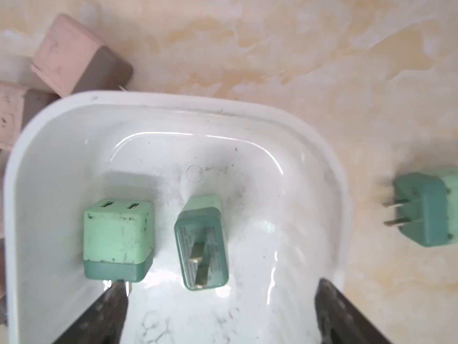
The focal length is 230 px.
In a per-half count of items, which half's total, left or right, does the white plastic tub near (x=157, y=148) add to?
Left.
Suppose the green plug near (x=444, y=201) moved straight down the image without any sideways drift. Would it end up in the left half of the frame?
No.
